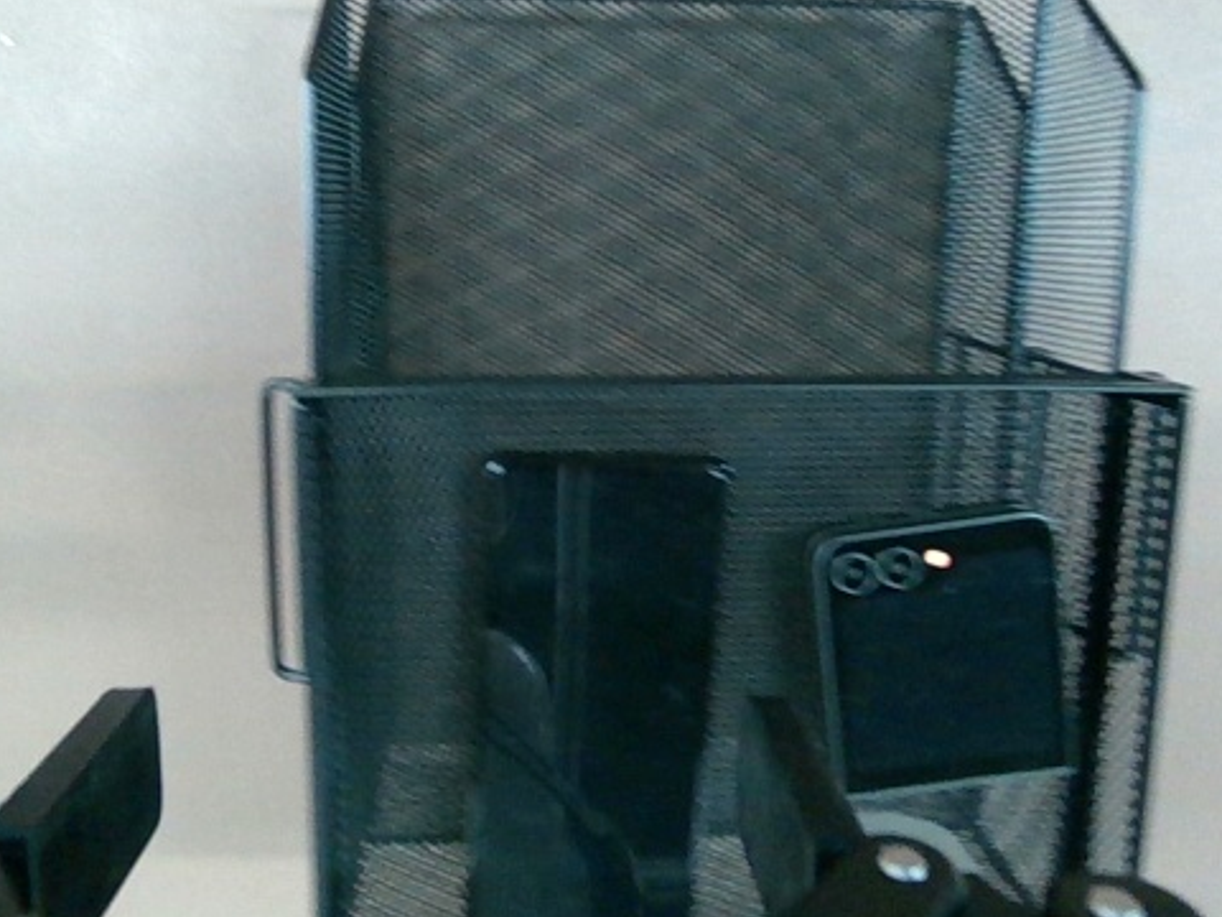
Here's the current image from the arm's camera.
Looking from the camera, on which side of the long slim black phone at pixel x=594, y=704 would you find the squarish black folded phone at pixel x=943, y=650, left or right? right
If you number the objects in this photo along a horizontal line so that the squarish black folded phone at pixel x=943, y=650 gets a larger number than the long slim black phone at pixel x=594, y=704, do you start counting from the right or left? left
